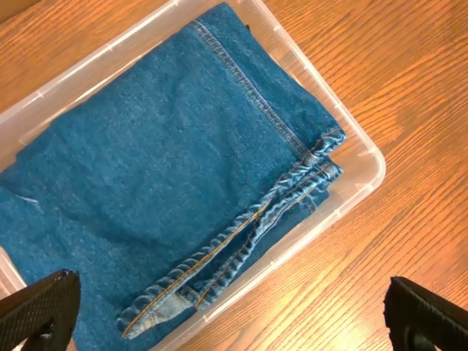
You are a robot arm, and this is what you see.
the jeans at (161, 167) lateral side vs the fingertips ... left
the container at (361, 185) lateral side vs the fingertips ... right
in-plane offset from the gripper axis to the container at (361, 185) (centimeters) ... right: 13.1, then down: 7.5
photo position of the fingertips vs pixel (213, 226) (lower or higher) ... lower
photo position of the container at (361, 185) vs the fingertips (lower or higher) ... higher
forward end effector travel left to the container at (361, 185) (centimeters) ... 21.0
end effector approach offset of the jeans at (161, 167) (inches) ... 8.7
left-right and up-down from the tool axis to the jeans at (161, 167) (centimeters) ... left: 7.0, then down: 6.0
